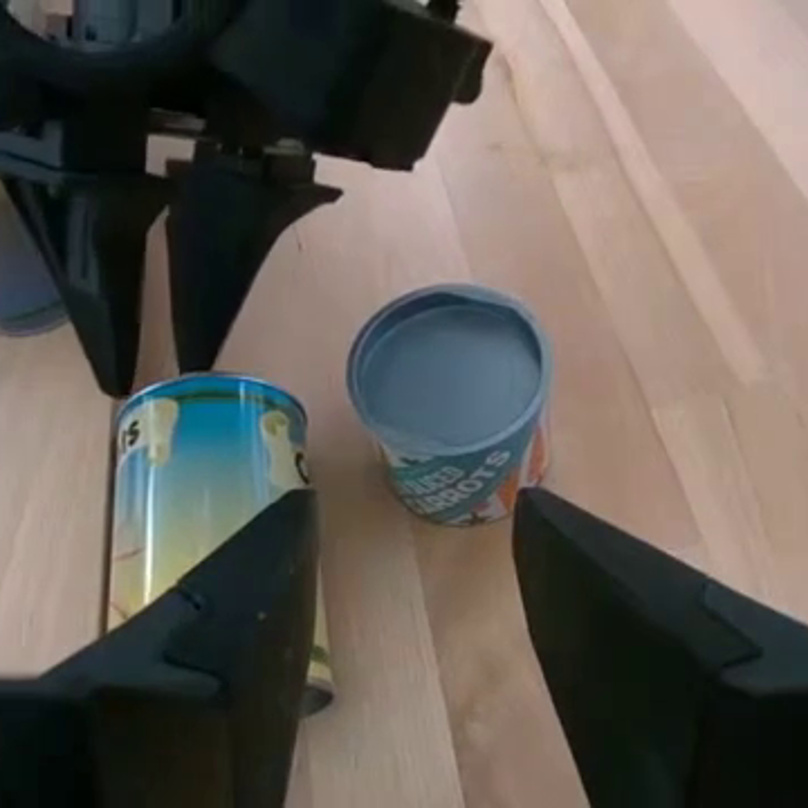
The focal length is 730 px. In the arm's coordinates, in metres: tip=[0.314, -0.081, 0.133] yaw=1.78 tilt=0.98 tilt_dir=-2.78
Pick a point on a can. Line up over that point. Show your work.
Can: at (209, 463)
Where the gripper would land: (500, 718)
Error right in the image ~ -0.077 m
Error up in the image ~ 0.063 m
Image right, in the arm's axes = (cos(yaw), sin(yaw)) = (cos(1.78), sin(1.78)) = (-0.208, 0.978)
Image up, in the arm's axes = (-sin(yaw), cos(yaw)) = (-0.978, -0.208)
Move = error right * image right + error up * image up = -0.077 * (-0.208, 0.978) + 0.063 * (-0.978, -0.208) = (-0.046, -0.088) m
Target = tip + move = (0.314, -0.081) + (-0.046, -0.088) = (0.268, -0.169) m
Distance to move = sqrt((-0.046)**2 + (-0.088)**2) = 0.099 m
Lined up already (within 0.02 m)? 0.099 >= 0.02, so no
